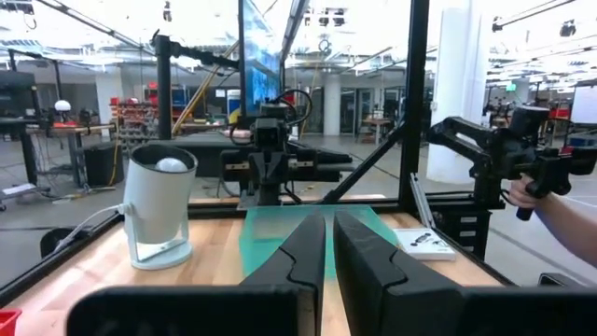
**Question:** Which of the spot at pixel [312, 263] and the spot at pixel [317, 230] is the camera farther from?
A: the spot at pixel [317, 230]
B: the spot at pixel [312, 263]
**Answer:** A

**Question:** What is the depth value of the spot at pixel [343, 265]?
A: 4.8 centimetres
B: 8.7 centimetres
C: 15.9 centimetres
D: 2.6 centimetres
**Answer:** B

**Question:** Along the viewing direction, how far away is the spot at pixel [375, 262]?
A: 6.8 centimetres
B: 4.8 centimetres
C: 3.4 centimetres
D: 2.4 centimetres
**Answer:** A

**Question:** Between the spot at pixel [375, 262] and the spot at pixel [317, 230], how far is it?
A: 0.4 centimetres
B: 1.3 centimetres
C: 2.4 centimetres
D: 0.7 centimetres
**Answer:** C

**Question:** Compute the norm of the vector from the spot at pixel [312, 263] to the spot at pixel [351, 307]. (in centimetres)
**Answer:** 2.3 centimetres

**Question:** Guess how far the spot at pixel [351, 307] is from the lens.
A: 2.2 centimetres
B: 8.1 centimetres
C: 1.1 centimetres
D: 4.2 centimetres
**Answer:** B

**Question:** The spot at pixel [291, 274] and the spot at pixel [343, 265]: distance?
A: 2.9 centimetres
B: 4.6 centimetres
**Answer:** A

